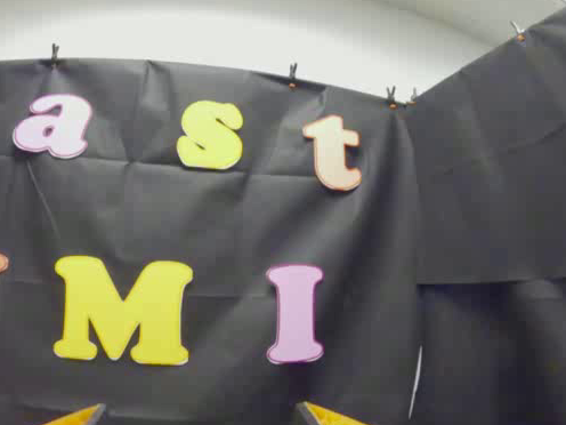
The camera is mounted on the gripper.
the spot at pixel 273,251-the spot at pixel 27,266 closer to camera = spot at pixel 27,266
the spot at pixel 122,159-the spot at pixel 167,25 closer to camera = spot at pixel 122,159
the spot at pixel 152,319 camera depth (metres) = 0.834
